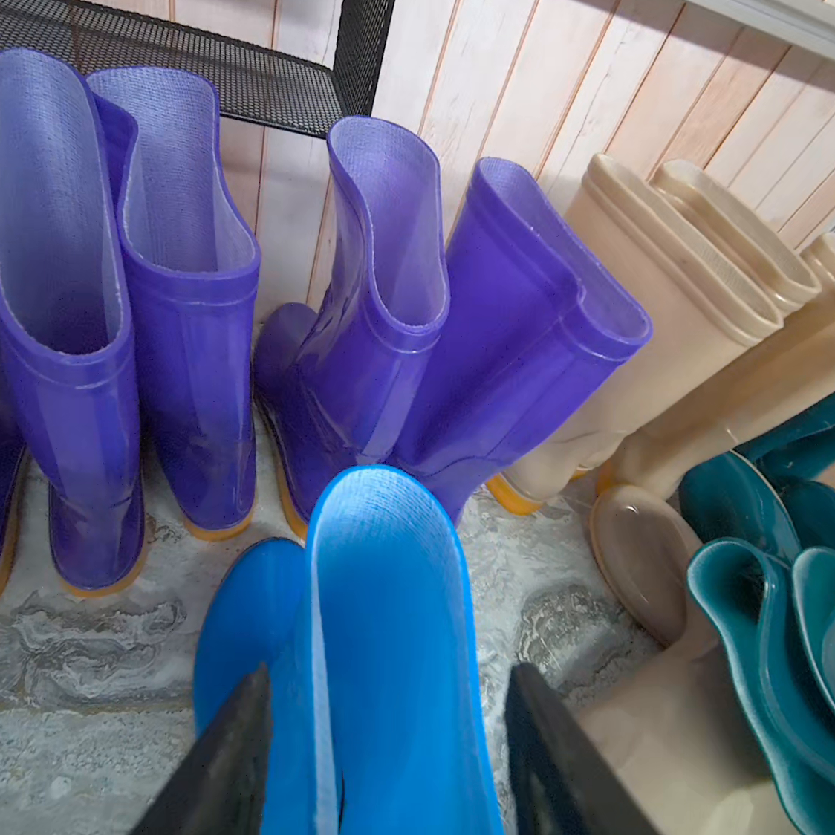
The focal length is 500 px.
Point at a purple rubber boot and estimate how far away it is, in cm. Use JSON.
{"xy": [82, 372], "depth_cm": 15.3}
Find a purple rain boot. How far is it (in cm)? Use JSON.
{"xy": [339, 360], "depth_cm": 25.0}
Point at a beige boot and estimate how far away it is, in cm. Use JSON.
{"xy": [711, 313], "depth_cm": 29.7}
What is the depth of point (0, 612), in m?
0.32
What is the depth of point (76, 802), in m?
0.28
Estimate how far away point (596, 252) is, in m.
0.35
